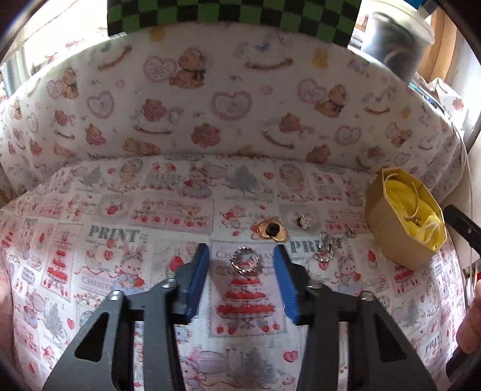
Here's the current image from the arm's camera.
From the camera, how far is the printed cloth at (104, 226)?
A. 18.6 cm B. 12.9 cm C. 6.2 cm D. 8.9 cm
B
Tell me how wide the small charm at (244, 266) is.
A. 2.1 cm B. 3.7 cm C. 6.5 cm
A
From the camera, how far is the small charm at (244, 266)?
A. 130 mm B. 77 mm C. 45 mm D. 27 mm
A
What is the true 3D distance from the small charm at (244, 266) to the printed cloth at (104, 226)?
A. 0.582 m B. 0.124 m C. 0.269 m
B
